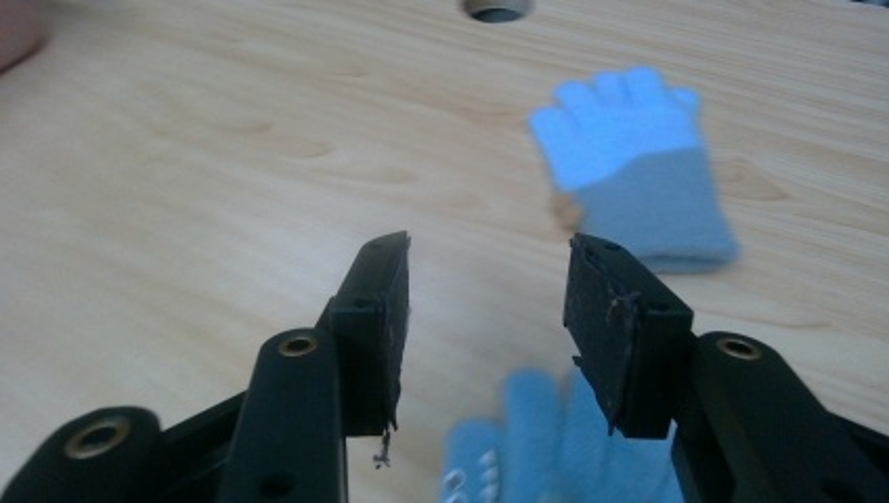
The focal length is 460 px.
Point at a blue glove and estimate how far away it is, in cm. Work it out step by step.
Pixel: (634, 166)
Opposite edges: (554, 199), (706, 158)
Size in the image = √((706 − 554)² + (199 − 158)²) = 157 px
Physical size ≈ 7.0 cm
Distance = focal length × physical size ÷ size in the image = 460 × 7.0 ÷ 157 = 20.5 cm
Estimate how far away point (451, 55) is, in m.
0.280
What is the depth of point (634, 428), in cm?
7.6
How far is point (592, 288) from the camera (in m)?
0.088
